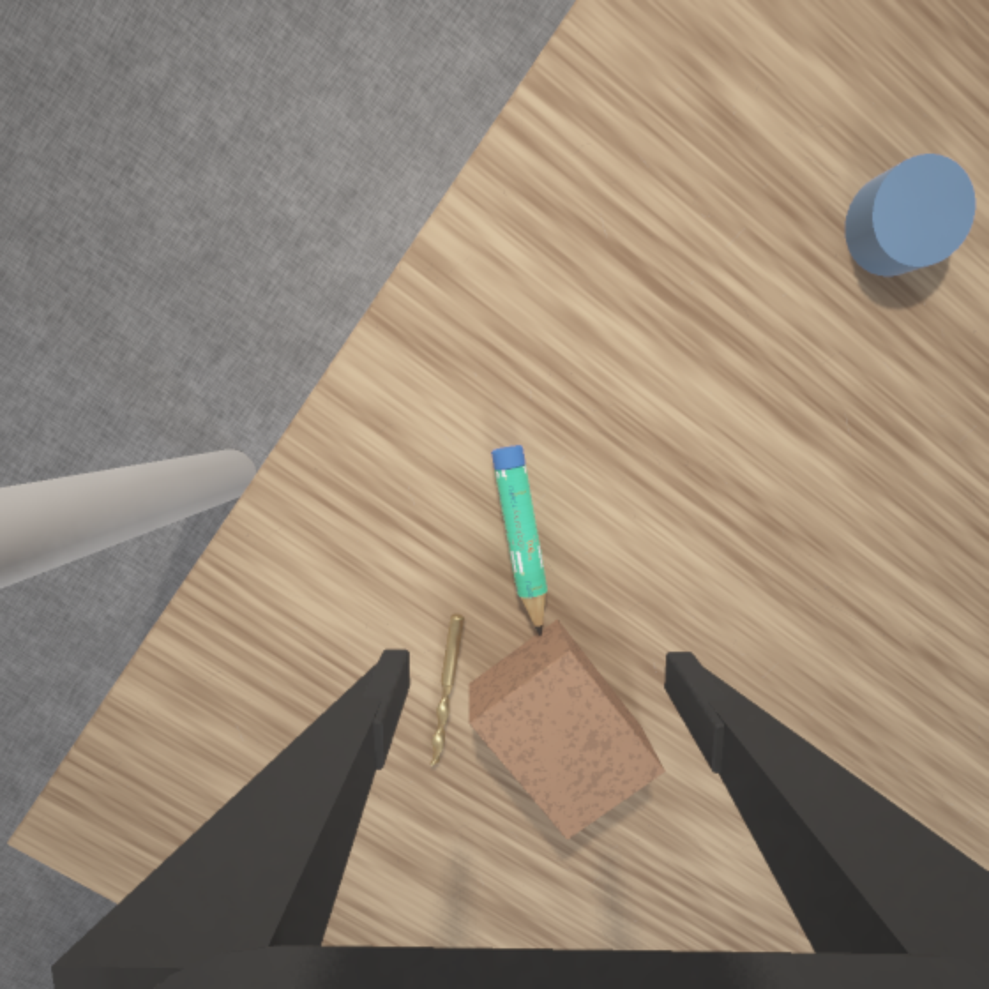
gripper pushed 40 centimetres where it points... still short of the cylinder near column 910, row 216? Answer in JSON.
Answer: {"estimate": false}
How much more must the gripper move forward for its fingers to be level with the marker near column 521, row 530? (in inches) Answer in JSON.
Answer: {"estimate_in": 6.5}
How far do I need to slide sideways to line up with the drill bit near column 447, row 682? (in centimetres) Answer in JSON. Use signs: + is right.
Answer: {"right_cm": -4.2}
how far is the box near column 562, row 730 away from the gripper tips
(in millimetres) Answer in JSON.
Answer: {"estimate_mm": 175}
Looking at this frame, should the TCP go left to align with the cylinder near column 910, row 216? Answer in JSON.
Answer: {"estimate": false}
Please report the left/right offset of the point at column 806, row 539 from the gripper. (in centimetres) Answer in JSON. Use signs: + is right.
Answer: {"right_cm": 17.8}
